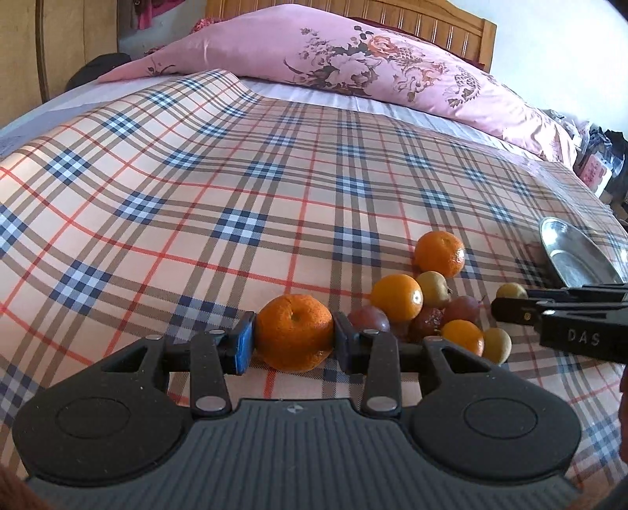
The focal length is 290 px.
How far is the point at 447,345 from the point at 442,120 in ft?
2.501

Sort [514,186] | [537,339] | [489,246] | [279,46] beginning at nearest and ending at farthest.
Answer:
[537,339] < [489,246] < [514,186] < [279,46]

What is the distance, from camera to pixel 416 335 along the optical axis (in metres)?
0.171

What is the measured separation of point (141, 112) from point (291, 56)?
0.475 m

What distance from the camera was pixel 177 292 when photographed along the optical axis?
0.602ft

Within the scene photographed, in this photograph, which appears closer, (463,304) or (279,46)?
(463,304)

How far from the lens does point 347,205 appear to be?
0.282 metres

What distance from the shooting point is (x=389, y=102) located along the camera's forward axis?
697 mm

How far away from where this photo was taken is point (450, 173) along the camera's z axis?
37.1cm

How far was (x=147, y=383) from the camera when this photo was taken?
0.063m

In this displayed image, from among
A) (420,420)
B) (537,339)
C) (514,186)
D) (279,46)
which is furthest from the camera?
(279,46)

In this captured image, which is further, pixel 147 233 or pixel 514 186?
pixel 514 186

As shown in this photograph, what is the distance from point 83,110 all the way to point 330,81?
62.2cm

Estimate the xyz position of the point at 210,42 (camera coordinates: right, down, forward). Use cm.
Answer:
(-23.7, -54.7, 61.2)

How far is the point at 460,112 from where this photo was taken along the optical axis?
670 millimetres

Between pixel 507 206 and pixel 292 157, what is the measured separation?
0.302 meters

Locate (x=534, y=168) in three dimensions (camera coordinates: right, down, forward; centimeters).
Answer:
(52.5, -17.8, 47.8)

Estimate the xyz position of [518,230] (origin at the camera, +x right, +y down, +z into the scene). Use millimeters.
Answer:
(271, -22, 288)

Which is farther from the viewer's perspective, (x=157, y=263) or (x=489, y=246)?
(x=489, y=246)

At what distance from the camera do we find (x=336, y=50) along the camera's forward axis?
624mm

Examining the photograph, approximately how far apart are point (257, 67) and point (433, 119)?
0.477 m

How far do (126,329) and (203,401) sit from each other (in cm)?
12.9

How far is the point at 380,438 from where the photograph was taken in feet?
0.158
